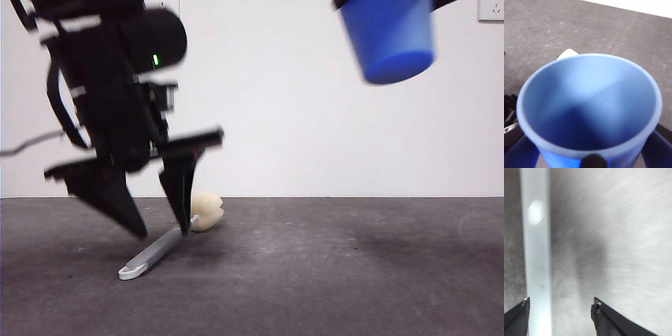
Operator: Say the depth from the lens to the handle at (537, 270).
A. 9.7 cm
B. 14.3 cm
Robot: B
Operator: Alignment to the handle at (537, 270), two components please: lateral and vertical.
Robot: Left 2.0 cm, then up 1.8 cm.
